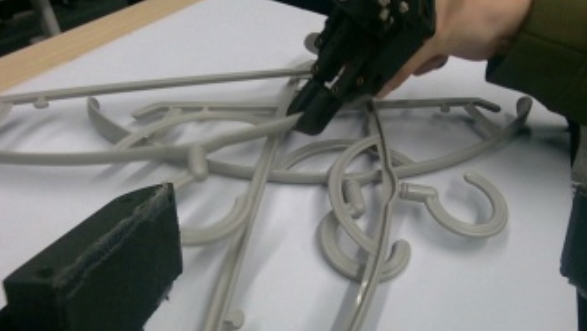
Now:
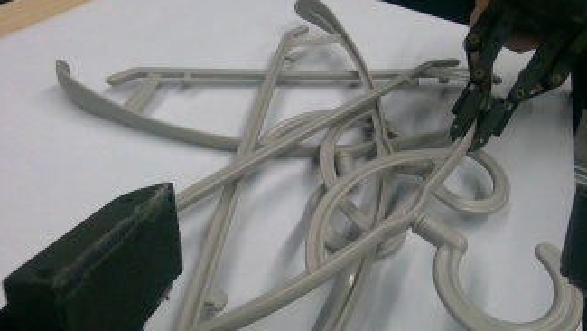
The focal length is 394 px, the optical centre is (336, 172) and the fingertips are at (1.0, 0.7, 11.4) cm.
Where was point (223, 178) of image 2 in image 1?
[240, 204]
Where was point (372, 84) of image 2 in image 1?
[377, 114]
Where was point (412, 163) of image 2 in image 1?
[415, 189]
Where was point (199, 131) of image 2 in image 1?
[217, 161]
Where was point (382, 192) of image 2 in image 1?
[386, 217]
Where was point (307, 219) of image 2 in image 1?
[317, 243]
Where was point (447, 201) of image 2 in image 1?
[448, 226]
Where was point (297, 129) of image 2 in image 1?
[308, 158]
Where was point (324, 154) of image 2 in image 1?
[332, 182]
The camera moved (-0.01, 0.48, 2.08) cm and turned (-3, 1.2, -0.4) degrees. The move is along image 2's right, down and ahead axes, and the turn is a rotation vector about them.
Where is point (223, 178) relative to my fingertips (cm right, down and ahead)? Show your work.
In image 1: (240, 204)
Lens distortion: small
With the camera's turn undone = (240, 204) rotated by (3, -1.2, 0.4) degrees = (231, 183)
Shift in x = 231 - 223 = 8 px, too small to triangulate
Depth by eye ≈ 25.7 cm
Right of the camera = (x - centre x) × depth / focal length = (223 - 336) × 25.7 / 394 = -7.4 cm
Down from the camera = (y - centre y) × depth / focal length = (178 - 172) × 25.7 / 394 = 0.4 cm
Offset = (right, down, depth) - fingertips = (-7.4, 0.4, 25.7) - (1.0, 0.7, 11.4) = (-8.4, -0.3, 14.3) cm
Between the fingers? no
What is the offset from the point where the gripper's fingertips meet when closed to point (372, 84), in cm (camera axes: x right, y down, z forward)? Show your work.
In image 1: (377, 114)
Lens distortion: small
With the camera's turn undone = (377, 114) rotated by (3, -1.2, 0.4) degrees = (369, 93)
Shift in y = 93 - 84 = 9 px, too small to triangulate
Depth by eye ≈ 34.2 cm
Right of the camera = (x - centre x) × depth / focal length = (372 - 336) × 34.2 / 394 = 3.1 cm
Down from the camera = (y - centre y) × depth / focal length = (84 - 172) × 34.2 / 394 = -7.6 cm
Offset = (right, down, depth) - fingertips = (3.1, -7.6, 34.2) - (1.0, 0.7, 11.4) = (2.1, -8.3, 22.8) cm
Between the fingers? no
